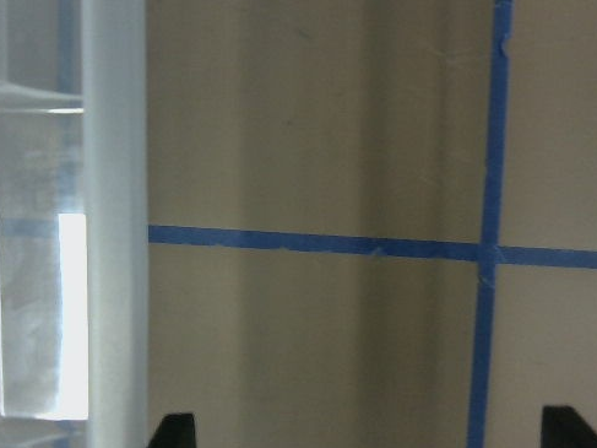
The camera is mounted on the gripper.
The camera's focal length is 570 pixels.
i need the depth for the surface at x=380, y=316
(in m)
Roughly 0.318 meters
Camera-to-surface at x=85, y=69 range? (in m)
Roughly 0.314 meters
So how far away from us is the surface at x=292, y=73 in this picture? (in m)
Roughly 0.309 meters
